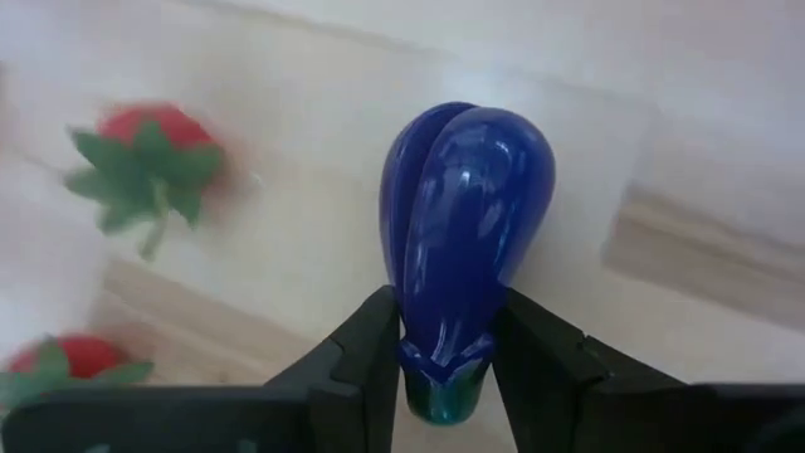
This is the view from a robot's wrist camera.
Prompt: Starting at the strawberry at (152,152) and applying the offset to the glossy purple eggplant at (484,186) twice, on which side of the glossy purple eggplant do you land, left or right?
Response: Right.

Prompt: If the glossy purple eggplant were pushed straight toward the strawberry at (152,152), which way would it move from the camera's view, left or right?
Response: Left.

